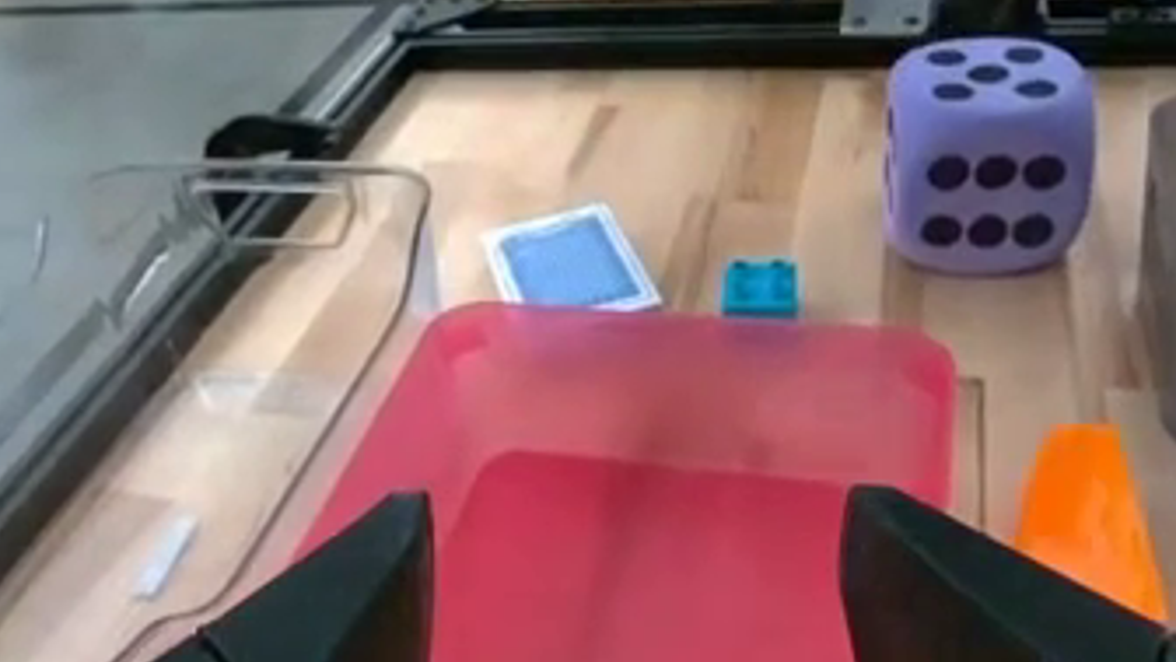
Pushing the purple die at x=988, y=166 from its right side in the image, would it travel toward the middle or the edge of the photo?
the middle
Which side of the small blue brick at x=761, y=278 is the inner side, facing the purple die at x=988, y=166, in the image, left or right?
right
